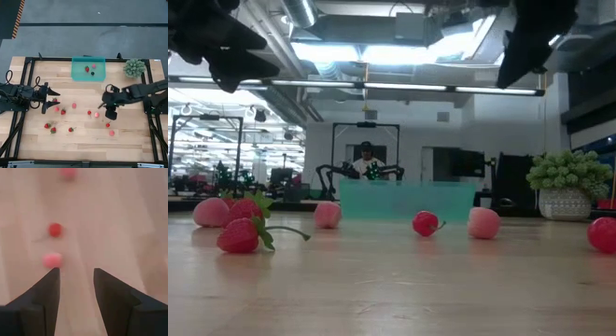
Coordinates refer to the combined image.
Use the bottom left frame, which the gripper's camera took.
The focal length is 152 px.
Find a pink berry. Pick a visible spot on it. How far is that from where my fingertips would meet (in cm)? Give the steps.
Where the fingertips would meet: at (80, 278), depth ≈ 10.9 cm
Pink berry: at (52, 259), depth ≈ 25.4 cm
Forward = object depth − fingertip depth = 25.4 − 10.9 = 14.5 cm
Right of the fingertips ≈ -3.2 cm
Down from the fingertips ≈ -0.6 cm
Straight-line distance = √(forward² + right² + down²) = √(14.5² + (-3.2)² + (-0.6)²) = 14.9 cm
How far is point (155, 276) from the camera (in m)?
0.26
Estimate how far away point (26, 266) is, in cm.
27.5
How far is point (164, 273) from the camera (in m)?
0.26
